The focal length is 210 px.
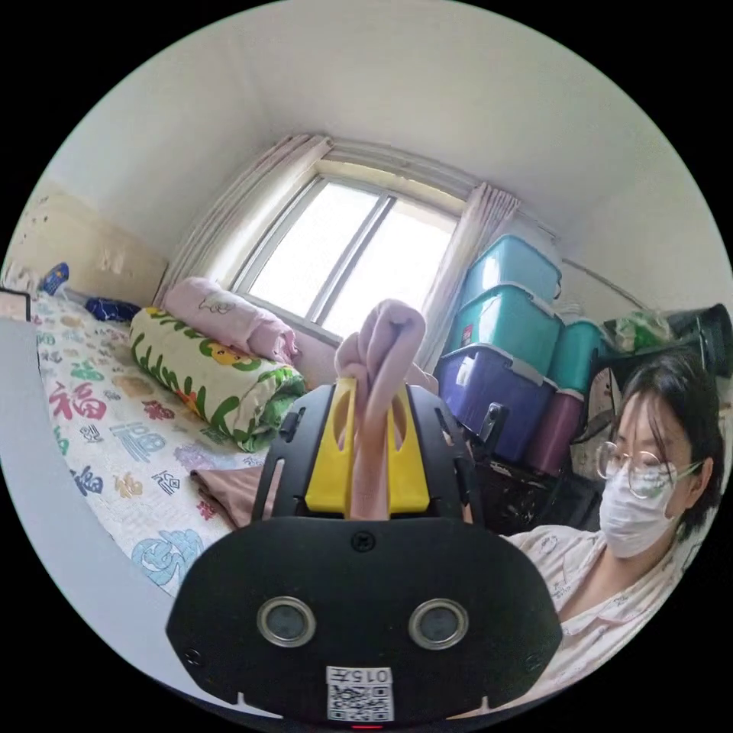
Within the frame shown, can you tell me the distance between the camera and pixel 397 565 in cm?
4.1

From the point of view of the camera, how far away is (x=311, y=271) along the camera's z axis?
164.8 cm

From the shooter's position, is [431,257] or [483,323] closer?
[483,323]

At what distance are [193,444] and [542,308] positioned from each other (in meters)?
1.438

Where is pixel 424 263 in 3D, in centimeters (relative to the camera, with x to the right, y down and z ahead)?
(45.2, -91.4, 160.2)

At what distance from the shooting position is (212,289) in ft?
3.019

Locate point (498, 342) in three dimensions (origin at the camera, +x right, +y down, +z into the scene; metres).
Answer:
(0.509, -0.126, 0.761)

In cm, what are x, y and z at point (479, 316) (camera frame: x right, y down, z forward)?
(51.5, -27.2, 91.8)

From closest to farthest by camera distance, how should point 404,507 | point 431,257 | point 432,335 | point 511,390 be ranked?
point 404,507 < point 511,390 < point 432,335 < point 431,257

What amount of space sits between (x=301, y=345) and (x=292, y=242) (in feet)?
3.583

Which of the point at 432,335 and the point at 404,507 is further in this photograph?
the point at 432,335

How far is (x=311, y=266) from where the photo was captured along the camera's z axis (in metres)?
1.651

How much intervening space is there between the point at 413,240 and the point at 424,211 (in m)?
0.401

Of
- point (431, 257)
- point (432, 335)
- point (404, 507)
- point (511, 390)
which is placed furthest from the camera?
point (431, 257)

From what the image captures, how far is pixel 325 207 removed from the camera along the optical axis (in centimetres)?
167.4

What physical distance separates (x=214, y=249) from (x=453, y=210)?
81.80 inches

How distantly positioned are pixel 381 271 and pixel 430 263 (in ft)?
1.367

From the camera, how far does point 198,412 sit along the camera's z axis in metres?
0.672

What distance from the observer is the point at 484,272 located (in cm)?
96.6

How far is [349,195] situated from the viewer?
5.495 ft

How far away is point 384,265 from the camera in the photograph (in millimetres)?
1616

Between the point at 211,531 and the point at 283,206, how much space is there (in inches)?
94.34

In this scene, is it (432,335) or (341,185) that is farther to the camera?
(341,185)
